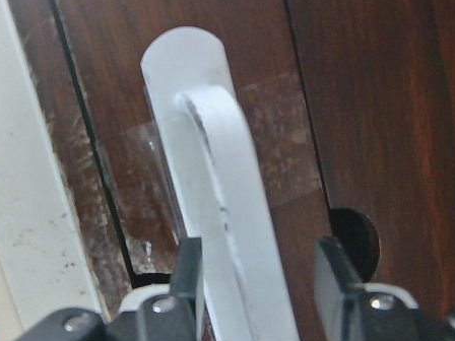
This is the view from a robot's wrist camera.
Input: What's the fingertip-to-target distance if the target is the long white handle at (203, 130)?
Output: about 4.9 centimetres
